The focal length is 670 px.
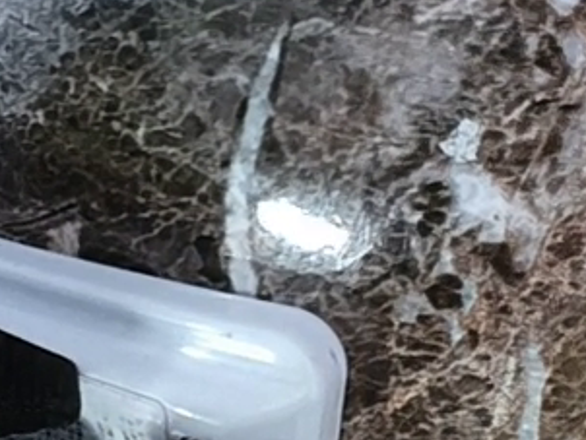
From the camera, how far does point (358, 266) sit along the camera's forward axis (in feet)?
0.34

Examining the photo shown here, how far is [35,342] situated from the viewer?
0.11 m

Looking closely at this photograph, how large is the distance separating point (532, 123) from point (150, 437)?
7.3cm

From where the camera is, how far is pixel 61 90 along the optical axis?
0.12 m

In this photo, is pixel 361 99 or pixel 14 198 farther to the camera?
pixel 14 198

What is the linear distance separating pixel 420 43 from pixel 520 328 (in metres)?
0.04

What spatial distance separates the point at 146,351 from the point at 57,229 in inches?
1.50

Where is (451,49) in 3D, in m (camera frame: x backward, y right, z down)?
(-0.088, 0.022, -0.023)

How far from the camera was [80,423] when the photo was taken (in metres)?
0.10

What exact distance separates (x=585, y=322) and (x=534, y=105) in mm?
32

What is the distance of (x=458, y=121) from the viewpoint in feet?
0.30

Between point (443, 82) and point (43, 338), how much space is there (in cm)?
7.7

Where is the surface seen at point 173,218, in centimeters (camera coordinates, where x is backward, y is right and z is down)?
(-11.3, -2.0, 0.0)

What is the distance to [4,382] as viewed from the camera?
89mm

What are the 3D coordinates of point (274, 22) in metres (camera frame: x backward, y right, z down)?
(-0.096, -0.002, -0.029)

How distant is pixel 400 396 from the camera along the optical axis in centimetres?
10.7

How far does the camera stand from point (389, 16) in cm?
9.0

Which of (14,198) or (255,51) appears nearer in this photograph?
(255,51)

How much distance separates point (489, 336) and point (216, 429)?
0.142 feet

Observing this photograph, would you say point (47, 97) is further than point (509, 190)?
Yes

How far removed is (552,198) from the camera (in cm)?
8.9
